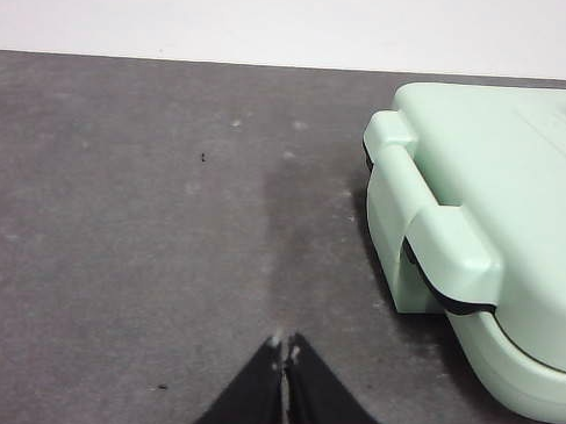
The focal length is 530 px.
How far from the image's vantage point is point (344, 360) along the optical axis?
0.27m

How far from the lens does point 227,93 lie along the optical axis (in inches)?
23.29

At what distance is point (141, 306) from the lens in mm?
295

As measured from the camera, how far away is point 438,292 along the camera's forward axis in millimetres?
230

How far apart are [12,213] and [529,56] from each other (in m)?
0.67

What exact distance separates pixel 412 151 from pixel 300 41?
0.42 metres

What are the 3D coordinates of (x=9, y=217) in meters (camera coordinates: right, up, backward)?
(-0.184, -0.004, -0.359)

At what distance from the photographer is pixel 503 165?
0.28 metres

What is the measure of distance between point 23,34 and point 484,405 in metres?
0.66

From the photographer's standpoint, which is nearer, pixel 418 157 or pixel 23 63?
pixel 418 157

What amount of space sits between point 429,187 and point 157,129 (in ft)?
0.96

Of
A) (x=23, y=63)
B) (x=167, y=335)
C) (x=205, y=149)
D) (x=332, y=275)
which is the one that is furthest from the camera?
(x=23, y=63)

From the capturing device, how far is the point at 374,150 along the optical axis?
336 mm

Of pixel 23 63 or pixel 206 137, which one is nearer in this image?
pixel 206 137

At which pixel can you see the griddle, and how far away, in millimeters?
(520,227), 229 millimeters

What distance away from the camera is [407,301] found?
0.29m

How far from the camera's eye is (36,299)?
29.4 cm

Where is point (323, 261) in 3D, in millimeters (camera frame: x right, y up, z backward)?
(26, -33, -342)
